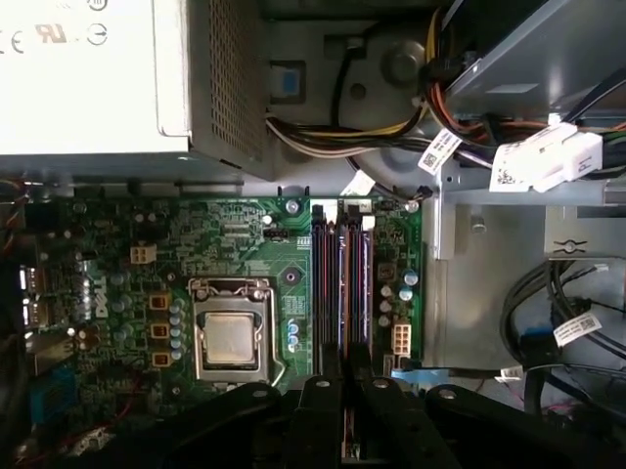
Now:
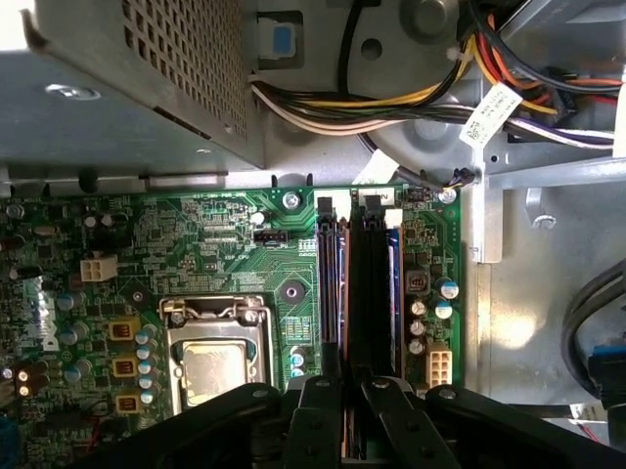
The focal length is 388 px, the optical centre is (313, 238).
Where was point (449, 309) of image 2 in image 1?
[410, 293]
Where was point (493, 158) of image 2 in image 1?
[448, 179]
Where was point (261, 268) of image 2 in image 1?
[268, 257]
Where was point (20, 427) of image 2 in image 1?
[75, 376]
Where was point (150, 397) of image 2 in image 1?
[178, 354]
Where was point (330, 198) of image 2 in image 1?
[321, 206]
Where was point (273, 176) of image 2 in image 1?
[279, 187]
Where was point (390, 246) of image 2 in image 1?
[365, 244]
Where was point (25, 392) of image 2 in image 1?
[83, 347]
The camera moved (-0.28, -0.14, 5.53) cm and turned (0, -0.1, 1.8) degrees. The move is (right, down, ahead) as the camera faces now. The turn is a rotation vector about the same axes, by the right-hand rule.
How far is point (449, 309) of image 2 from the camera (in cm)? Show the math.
Same point in image 1: (410, 293)
Lens distortion: small
Corrected for the turn = (410, 293) rotated by (0, 0.1, -1.8) degrees = (412, 290)
Parallax in x = 412 − 449 = -37 px
Pixels from centre = 412 − 313 = 99 px
Depth = (focal length × move right − pixels from centre × move ahead) / parallax = (388 × (-0.28) − 99 × 5.53) / (-37) = (-108.64 − 547.47) / (-37) = -656.11 / (-37) = 17.7 cm
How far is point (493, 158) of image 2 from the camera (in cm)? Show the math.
Same point in image 1: (448, 179)
Lens distortion: small
Corrected for the turn = (448, 179) rotated by (0, 0.1, -1.8) degrees = (447, 175)
Parallax in x = 447 − 493 = -46 px
Pixels from centre = 447 − 313 = 134 px
Depth = (focal length × move right − pixels from centre × move ahead) / parallax = (388 × (-0.28) − 134 × 5.53) / (-46) = (-108.64 − 741.02) / (-46) = -849.66 / (-46) = 18.5 cm
